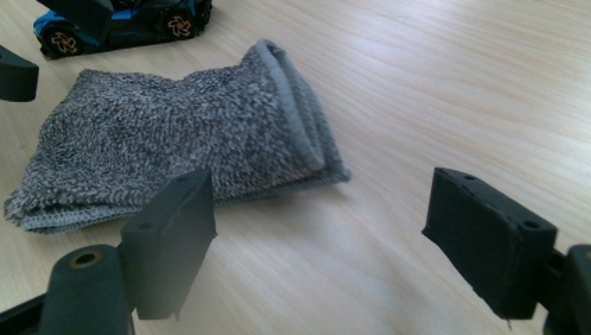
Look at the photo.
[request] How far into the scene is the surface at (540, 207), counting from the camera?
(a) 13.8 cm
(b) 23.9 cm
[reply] (a) 13.8 cm
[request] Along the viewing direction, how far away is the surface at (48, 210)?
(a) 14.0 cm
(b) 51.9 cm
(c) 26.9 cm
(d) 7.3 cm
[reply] (a) 14.0 cm
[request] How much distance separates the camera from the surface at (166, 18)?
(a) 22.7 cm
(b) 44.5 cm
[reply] (a) 22.7 cm
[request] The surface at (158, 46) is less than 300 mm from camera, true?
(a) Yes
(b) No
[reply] (a) Yes
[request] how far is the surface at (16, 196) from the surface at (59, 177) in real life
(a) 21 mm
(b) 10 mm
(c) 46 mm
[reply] (a) 21 mm
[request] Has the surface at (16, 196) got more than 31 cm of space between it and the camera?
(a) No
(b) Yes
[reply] (a) No
